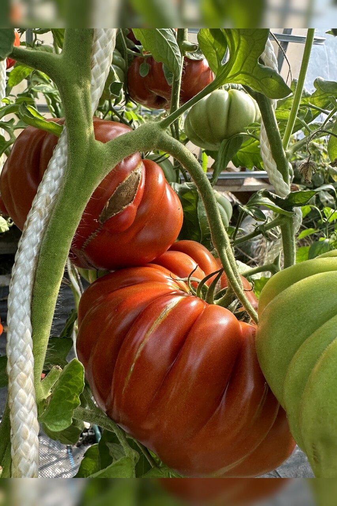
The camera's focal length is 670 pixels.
What's the grasp width for the thick green stem located at column 211, row 215? -> approximately 6 millimeters
What's the real length of the green unripe tomato located at column 219, row 118, longest dimension? -> approximately 59 millimeters
width of the white braided rope located at column 25, row 283? -> approximately 7 millimeters
Can you tell me whether the green unripe tomato located at column 219, row 118 or the tomato stem located at column 299, row 87 is closer to the camera? -> the tomato stem
Please estimate how far the white braided rope located at column 25, row 283 lies from the large ribbed tomato located at column 179, row 370. -> approximately 85 millimeters
Which one is closer up, the thick green stem located at column 211, row 215 or the white braided rope located at column 25, row 283? -> the white braided rope
